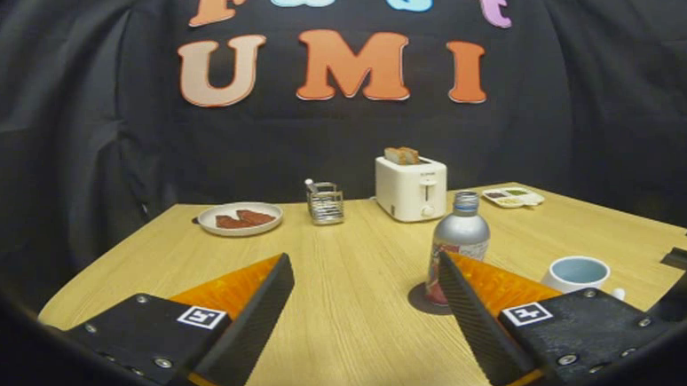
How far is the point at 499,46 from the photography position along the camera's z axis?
2.418 ft

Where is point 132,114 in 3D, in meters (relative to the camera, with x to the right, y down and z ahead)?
(-0.622, -0.237, 0.656)

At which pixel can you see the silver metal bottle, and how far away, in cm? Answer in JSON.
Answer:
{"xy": [459, 242], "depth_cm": 27.6}

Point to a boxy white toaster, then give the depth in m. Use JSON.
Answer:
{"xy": [412, 186], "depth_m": 0.578}

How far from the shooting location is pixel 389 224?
0.601 m

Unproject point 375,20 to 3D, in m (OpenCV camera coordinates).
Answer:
(0.088, -0.550, 0.677)

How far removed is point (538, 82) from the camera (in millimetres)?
790

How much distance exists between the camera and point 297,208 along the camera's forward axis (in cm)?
71.1

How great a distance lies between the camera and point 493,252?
43.6 cm

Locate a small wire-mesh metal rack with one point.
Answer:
[325, 203]

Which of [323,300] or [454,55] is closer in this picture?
[323,300]

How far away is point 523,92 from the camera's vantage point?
79.3 centimetres

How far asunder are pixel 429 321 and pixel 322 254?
0.240 meters

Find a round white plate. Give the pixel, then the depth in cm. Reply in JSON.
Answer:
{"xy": [240, 217], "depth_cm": 61.9}

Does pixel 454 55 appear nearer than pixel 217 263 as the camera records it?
No

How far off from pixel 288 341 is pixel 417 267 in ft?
0.764

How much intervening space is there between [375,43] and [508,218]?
0.624m

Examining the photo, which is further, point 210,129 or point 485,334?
point 210,129

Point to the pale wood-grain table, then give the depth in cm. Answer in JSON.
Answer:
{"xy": [350, 350], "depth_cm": 25.5}

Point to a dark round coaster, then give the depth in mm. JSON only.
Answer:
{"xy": [422, 298], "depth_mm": 338}

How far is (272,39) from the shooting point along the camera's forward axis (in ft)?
2.185

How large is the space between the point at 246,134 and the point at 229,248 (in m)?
0.384

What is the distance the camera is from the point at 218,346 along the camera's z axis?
0.074 meters
